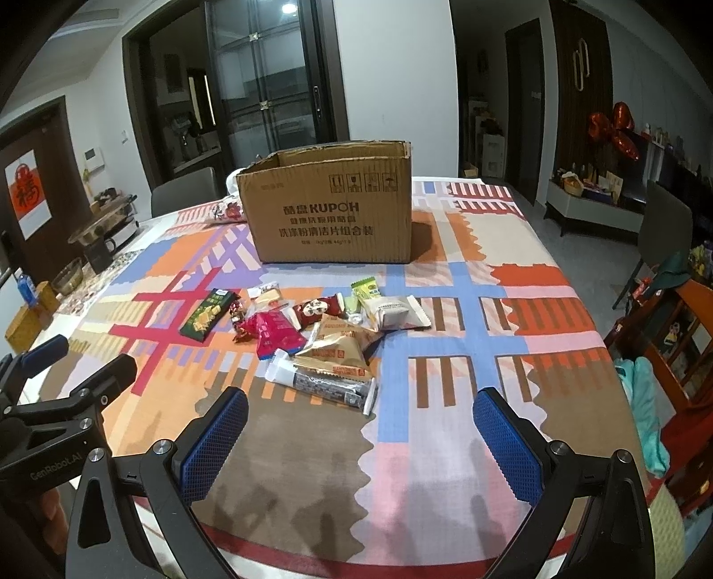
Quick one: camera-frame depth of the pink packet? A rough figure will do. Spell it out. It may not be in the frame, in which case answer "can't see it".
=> Two hundred sixty-nine millimetres
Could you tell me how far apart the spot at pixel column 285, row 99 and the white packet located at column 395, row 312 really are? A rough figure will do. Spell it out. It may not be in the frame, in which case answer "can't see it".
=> One thousand six hundred twenty millimetres
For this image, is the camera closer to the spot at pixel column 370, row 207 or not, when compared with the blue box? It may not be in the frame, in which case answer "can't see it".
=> can't see it
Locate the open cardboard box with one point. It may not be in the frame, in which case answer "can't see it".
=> column 330, row 209
